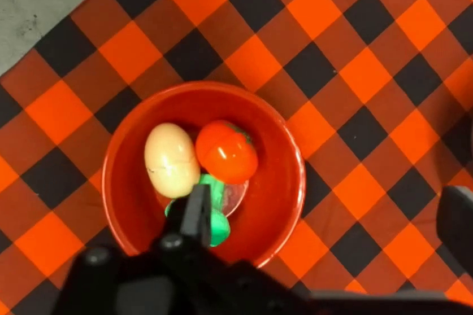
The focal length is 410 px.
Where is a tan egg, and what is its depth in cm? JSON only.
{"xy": [171, 161], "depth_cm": 33.9}
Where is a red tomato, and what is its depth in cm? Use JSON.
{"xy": [227, 151], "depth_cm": 33.5}
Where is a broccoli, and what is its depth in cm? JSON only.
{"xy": [220, 228], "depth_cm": 34.4}
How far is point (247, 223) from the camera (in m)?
0.378
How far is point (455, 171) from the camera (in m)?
0.426
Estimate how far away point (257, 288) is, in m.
0.091
